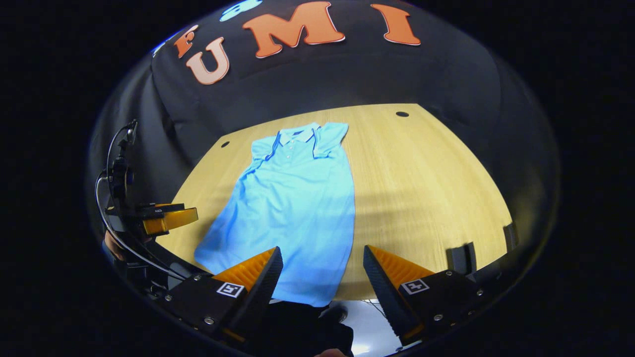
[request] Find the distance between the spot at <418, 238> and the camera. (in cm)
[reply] 21.6
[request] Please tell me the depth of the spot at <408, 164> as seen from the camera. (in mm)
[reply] 335
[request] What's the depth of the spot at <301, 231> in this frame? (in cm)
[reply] 27.4
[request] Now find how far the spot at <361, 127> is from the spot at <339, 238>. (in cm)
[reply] 41.7
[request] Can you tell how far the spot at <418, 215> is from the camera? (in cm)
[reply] 24.5
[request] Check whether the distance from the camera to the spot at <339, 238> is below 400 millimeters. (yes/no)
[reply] Yes
